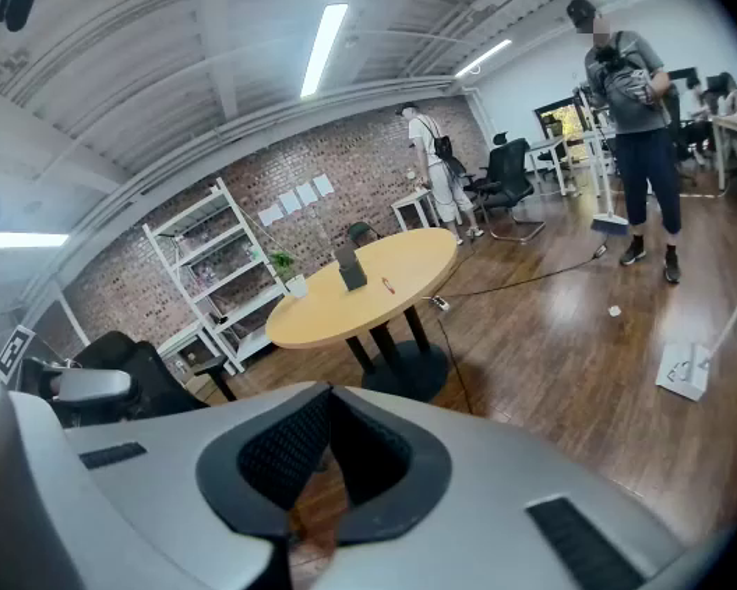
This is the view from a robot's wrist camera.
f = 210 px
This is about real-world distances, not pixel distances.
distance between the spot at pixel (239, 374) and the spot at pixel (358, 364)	151.6 centimeters
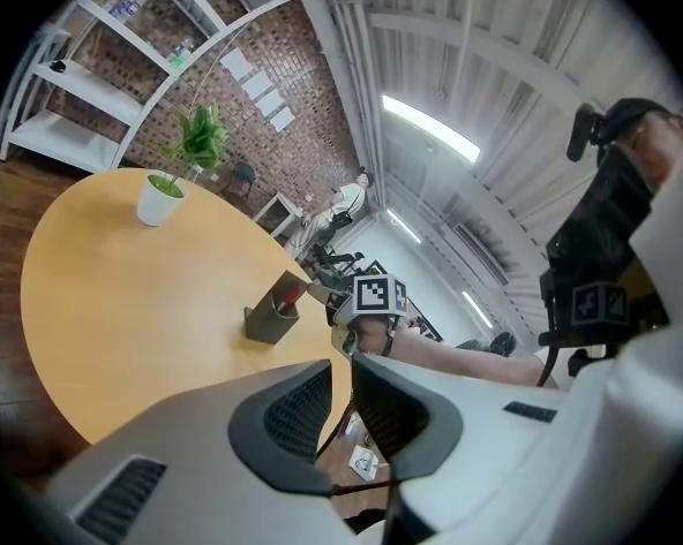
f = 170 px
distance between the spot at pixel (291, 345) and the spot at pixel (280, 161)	256.9 centimeters
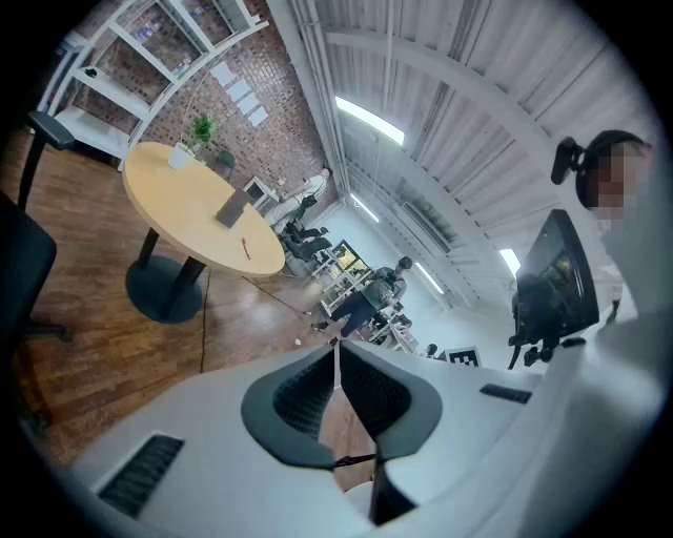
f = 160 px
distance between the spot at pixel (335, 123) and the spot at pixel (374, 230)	290.2 centimeters
